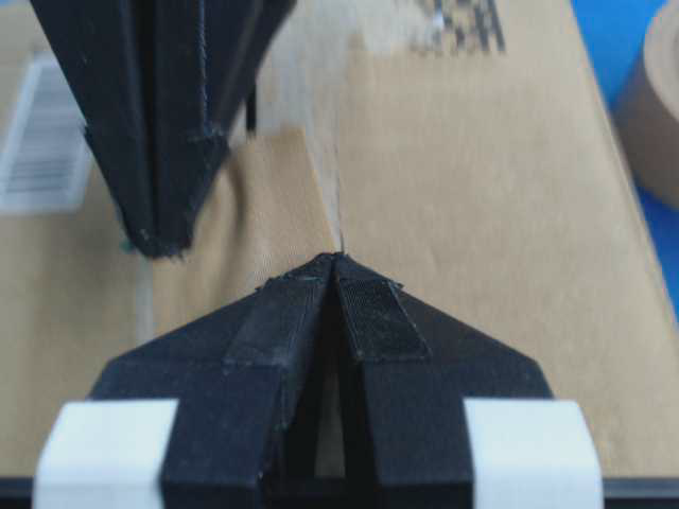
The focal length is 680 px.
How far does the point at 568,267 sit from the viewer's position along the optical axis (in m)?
0.155

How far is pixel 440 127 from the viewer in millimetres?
175

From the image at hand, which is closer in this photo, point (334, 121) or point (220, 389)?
point (220, 389)

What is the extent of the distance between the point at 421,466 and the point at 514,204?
0.113 m

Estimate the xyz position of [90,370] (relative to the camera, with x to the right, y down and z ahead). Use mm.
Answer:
(-55, 28, 155)

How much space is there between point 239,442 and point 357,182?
112 millimetres

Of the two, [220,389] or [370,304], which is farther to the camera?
[370,304]

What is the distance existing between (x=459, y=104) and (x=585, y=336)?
0.225 ft

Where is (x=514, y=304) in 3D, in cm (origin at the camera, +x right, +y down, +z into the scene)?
(4.1, 1.2, 15.1)

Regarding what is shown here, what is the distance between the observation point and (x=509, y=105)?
0.580 ft

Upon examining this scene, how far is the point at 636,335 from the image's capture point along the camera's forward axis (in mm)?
147

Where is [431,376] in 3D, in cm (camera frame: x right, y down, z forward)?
(1.1, 1.3, 7.1)

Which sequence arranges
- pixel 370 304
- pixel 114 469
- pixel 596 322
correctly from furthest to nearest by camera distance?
pixel 596 322 > pixel 370 304 > pixel 114 469

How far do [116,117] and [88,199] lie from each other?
0.240ft

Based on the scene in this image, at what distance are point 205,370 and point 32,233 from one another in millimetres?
122

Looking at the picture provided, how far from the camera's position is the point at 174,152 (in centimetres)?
11.6

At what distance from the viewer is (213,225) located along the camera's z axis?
0.165 meters

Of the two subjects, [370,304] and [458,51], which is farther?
[458,51]

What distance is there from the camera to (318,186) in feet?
0.552

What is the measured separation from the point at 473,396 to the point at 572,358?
3.36 inches

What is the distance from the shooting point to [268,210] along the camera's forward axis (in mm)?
163

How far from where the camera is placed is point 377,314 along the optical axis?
0.096m

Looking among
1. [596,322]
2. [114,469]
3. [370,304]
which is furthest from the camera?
[596,322]
